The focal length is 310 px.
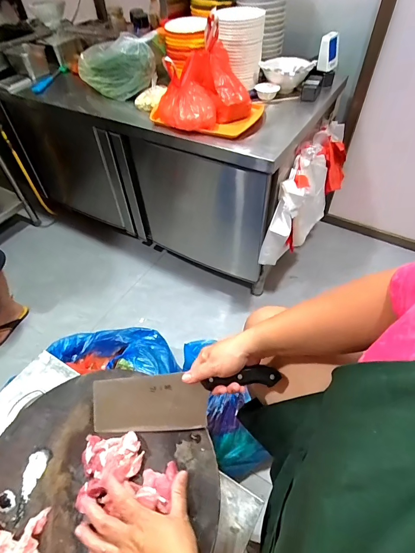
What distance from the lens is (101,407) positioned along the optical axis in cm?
48.2

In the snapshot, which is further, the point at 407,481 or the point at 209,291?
the point at 209,291

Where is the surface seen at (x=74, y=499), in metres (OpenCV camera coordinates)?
(-0.182, 0.305, 0.429)

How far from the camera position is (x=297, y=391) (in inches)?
18.52

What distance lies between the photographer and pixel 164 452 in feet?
1.515

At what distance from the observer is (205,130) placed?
1.024m

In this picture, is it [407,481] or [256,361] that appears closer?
[407,481]

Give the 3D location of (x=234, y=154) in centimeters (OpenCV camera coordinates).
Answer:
(8.4, -38.5, 98.7)

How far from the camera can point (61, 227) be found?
185.3 centimetres

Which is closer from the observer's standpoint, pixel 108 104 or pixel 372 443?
pixel 372 443

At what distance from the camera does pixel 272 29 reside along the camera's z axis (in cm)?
118.1

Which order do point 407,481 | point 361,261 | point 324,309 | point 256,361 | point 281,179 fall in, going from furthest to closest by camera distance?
point 361,261 → point 281,179 → point 256,361 → point 324,309 → point 407,481

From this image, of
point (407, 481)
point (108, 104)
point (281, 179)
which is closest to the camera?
point (407, 481)

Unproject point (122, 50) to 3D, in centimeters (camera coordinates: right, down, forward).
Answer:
(-31.9, -84.3, 117.2)

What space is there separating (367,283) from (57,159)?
1.857 meters

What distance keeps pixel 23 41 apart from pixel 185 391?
5.696 feet

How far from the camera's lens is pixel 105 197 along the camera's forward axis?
198.2 centimetres

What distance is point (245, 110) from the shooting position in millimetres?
1058

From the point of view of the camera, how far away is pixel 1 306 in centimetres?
147.6

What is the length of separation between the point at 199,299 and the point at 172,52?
1.048m

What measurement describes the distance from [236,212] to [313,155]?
0.343 metres

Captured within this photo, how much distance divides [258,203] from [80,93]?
1.012 metres

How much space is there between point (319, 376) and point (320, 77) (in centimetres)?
116.8
